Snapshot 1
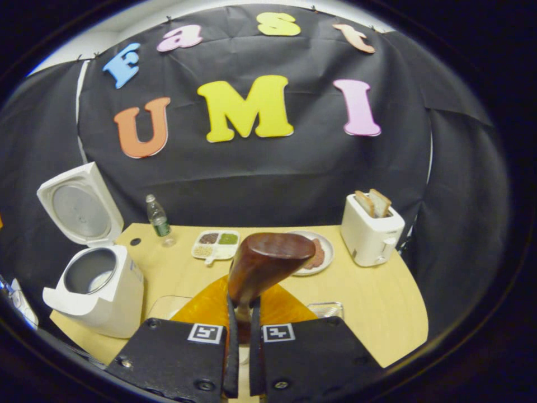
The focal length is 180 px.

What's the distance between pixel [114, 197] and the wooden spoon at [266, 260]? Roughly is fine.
That's roughly 109 cm.
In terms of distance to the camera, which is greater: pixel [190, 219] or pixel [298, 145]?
Pixel [190, 219] is the more distant one.
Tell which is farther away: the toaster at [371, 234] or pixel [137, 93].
Pixel [137, 93] is deeper.
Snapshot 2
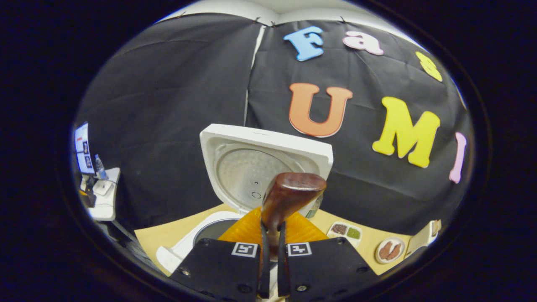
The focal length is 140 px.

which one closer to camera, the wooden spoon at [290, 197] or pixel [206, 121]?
The wooden spoon at [290, 197], it seems.
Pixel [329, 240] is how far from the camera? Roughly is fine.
6 cm.
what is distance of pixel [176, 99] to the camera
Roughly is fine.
Somewhere near 66 cm.
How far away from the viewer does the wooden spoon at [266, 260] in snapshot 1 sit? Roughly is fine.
Close to 7 cm.
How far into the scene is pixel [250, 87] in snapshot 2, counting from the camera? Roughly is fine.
Pixel [250, 87] in snapshot 2 sits about 81 cm away.
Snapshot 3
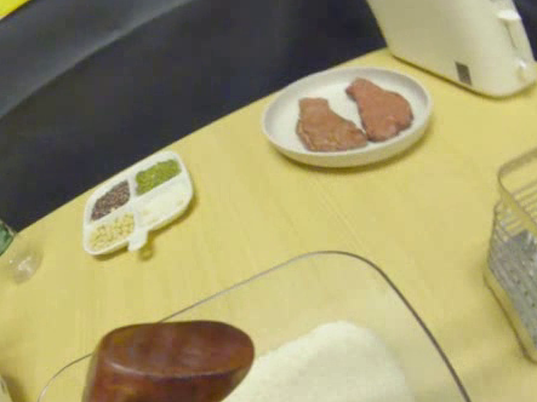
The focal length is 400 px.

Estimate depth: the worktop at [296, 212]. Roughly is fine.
I'd say 39 cm.
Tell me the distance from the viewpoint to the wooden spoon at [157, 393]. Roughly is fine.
The depth is 6 cm.
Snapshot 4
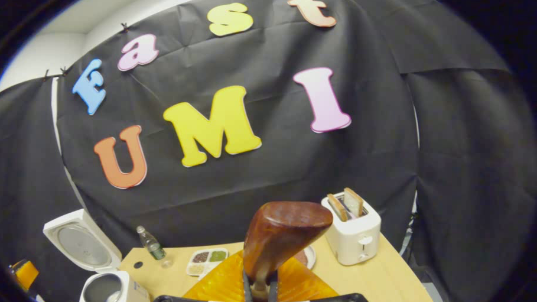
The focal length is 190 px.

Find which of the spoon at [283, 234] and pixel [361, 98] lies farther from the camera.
Pixel [361, 98], it's more distant.
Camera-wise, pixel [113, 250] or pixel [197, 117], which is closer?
Pixel [113, 250] is in front.
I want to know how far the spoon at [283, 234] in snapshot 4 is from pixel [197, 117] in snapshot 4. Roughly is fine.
About 78 cm, straight-line.
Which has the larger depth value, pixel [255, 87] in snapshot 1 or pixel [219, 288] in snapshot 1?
The farther one is pixel [255, 87] in snapshot 1.
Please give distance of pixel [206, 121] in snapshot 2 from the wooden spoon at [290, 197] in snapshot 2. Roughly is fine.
Estimated: 76 cm.
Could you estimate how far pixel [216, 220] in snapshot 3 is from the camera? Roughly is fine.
Around 42 cm.
